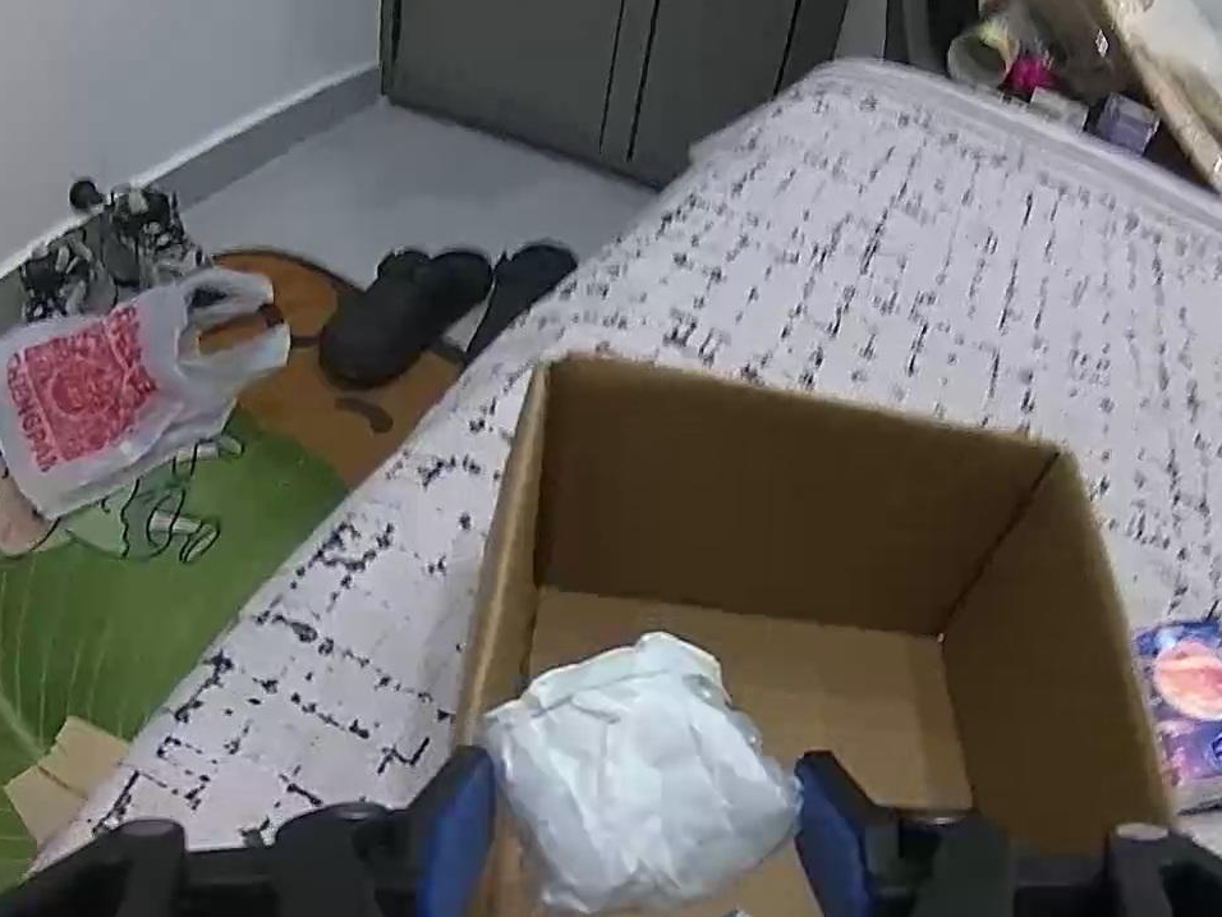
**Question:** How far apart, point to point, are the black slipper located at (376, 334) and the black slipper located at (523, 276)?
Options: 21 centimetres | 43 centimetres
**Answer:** 21 centimetres

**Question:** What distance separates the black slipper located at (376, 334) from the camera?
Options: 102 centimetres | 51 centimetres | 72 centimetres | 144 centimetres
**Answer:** 102 centimetres

